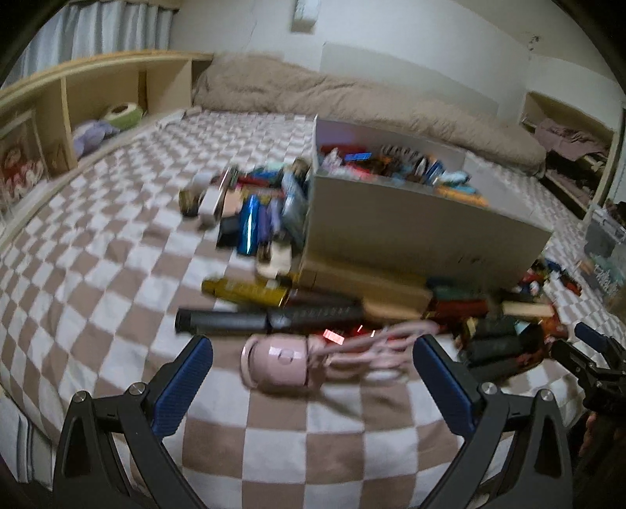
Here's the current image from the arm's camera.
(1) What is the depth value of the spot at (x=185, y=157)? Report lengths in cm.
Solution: 42.9 centimeters
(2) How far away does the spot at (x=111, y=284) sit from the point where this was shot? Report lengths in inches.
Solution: 6.8 inches
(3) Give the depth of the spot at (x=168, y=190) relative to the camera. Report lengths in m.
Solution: 0.319 meters
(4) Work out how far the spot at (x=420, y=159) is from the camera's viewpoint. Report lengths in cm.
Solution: 32.4 centimeters
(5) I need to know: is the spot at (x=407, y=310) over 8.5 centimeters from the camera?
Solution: yes
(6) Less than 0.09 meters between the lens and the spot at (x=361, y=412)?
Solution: no
